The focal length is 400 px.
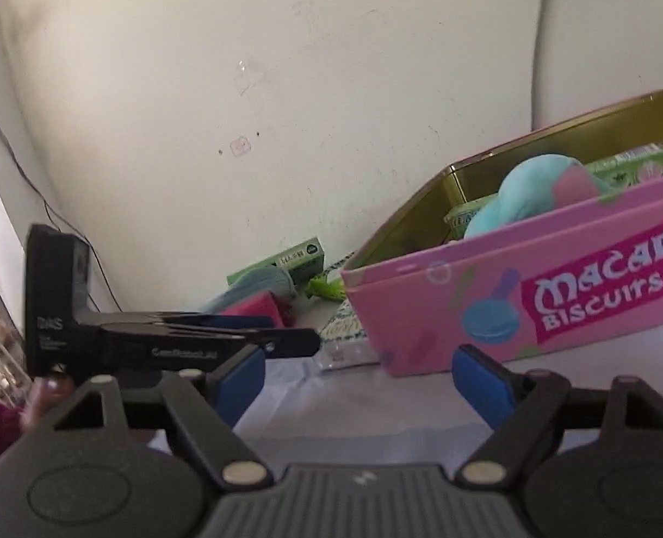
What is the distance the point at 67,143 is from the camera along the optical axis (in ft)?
2.446

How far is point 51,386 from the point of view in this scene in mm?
178

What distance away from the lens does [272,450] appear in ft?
0.750

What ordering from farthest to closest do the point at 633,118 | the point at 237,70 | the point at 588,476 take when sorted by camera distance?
the point at 237,70
the point at 633,118
the point at 588,476

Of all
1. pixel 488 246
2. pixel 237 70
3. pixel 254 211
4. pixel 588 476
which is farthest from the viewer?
pixel 254 211

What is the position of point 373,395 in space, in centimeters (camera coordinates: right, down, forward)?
(2.4, 7.6, 23.3)

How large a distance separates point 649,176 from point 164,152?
0.696 m

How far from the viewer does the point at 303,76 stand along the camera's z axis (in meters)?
0.506

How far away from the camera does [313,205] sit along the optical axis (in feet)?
1.935

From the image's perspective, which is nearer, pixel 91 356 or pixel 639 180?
pixel 91 356

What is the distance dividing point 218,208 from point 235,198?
44 millimetres

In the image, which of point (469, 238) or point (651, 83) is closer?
point (469, 238)

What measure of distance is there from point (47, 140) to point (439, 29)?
0.905 meters

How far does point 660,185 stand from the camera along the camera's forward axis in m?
0.120

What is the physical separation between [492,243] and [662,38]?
439mm

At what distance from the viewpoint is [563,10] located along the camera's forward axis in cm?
34.3

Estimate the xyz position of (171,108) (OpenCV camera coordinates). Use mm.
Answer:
(-274, -266, 606)

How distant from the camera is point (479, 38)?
1.316 ft

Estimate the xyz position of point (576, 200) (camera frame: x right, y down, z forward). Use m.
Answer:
(0.134, -0.038, 0.191)

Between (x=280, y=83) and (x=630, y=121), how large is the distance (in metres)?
0.454

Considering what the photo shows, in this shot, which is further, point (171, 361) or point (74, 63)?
point (74, 63)

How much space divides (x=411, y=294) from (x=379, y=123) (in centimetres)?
35.9

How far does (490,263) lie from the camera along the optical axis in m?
0.174
